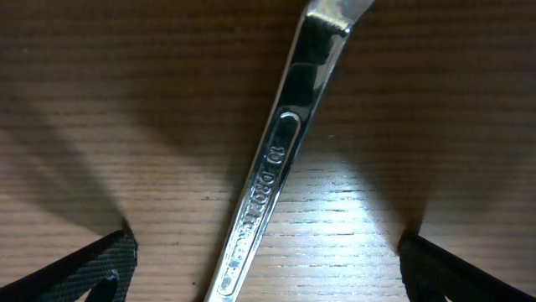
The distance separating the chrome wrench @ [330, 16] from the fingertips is 2.9 in.
